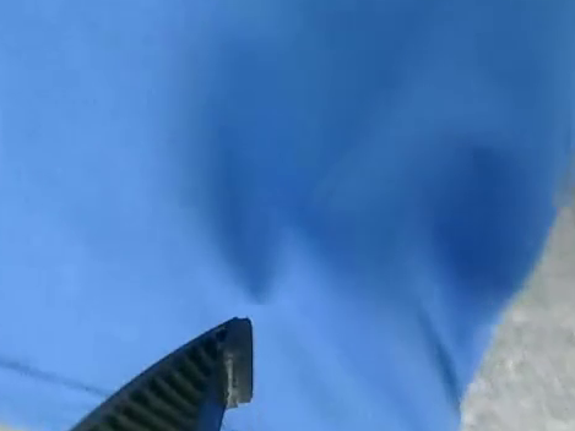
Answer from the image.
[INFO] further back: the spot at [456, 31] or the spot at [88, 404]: the spot at [88, 404]
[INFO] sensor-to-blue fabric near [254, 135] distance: 14 cm
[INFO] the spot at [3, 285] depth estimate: 16 cm
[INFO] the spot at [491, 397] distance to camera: 15 cm
